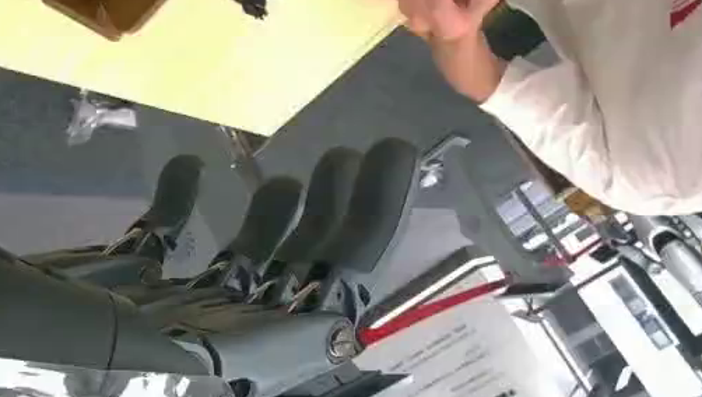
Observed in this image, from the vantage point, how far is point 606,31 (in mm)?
816

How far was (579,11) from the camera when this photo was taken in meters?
0.833

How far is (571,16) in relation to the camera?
84.2 centimetres

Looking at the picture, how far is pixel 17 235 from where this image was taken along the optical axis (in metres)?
1.699

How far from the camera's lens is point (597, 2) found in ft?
2.691
